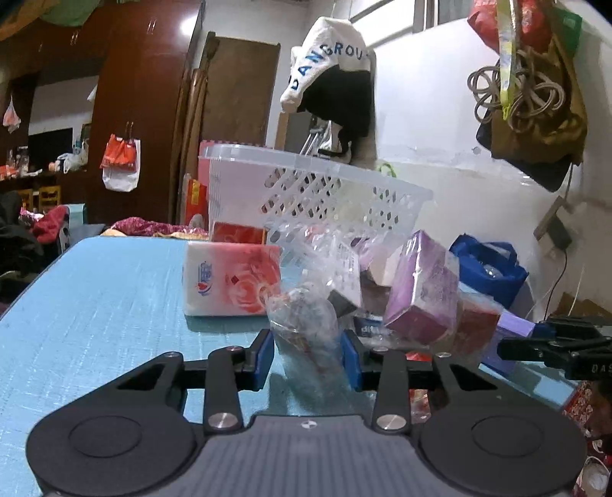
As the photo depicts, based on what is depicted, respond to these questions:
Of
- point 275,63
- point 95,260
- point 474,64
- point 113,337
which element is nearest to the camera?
point 113,337

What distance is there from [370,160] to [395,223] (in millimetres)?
1139

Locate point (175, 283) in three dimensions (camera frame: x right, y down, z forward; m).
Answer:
(-0.121, 0.011, 0.247)

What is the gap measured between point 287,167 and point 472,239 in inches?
29.56

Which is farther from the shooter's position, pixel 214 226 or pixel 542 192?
pixel 542 192

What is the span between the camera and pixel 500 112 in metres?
0.449

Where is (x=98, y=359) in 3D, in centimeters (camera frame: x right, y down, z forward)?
(-12.7, 5.4, 13.5)

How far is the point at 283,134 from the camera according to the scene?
8.746 feet

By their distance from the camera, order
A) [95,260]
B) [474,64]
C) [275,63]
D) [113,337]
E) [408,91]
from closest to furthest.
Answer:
[113,337] < [95,260] < [474,64] < [408,91] < [275,63]

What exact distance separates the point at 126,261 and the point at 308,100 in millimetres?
1201

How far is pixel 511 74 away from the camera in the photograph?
0.361 m

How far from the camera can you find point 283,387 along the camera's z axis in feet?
0.502

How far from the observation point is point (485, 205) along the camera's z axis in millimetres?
748

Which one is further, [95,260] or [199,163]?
[199,163]

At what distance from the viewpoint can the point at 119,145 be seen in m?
1.745

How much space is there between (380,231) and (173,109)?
2280 millimetres

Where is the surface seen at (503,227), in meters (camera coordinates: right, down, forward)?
(0.587, -0.133, 0.689)

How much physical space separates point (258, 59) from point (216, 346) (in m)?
3.083

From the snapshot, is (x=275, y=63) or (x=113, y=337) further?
(x=275, y=63)

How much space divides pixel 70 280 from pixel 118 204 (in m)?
2.277

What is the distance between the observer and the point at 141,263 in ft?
0.887

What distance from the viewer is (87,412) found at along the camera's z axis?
1.92 inches

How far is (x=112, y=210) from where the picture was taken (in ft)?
6.392
